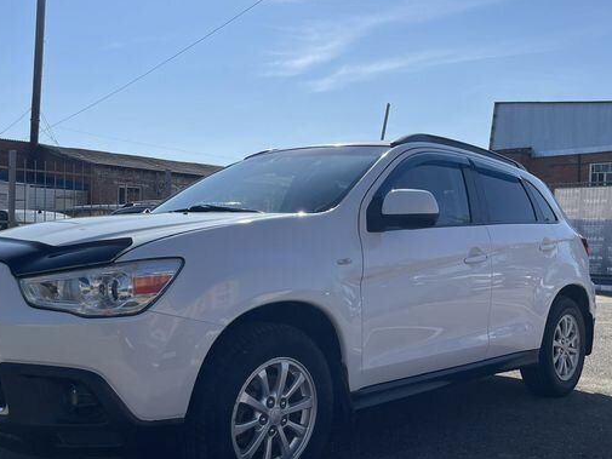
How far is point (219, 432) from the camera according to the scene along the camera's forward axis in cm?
307

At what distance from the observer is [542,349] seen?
5367 millimetres

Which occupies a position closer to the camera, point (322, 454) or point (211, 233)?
point (211, 233)

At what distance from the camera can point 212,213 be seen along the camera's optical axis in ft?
13.0

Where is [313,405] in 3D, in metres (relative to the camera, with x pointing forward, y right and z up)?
(3.48, 0.04, -0.84)

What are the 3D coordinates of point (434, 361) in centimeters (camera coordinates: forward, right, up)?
(425, 76, -78)

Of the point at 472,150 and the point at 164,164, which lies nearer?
the point at 472,150

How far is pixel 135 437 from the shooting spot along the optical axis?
292 centimetres

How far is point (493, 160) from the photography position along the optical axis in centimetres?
541

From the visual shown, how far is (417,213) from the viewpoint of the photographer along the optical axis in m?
3.86

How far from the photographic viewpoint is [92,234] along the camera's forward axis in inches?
132

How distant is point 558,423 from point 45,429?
11.1 ft

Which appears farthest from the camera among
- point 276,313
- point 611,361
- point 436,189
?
point 611,361

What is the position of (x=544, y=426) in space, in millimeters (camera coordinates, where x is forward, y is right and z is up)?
(4733, 1572, -1300)

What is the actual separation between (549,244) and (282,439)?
3.00 meters

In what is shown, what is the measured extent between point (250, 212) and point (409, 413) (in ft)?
6.64

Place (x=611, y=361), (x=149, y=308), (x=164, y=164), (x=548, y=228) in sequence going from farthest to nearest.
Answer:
(x=164, y=164) → (x=611, y=361) → (x=548, y=228) → (x=149, y=308)

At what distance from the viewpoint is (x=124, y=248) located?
3.03 metres

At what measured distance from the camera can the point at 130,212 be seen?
16.7 ft

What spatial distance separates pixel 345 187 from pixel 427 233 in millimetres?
585

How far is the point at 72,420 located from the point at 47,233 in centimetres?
102

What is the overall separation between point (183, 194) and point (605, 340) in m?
5.83

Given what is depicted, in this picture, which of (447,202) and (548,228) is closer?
(447,202)
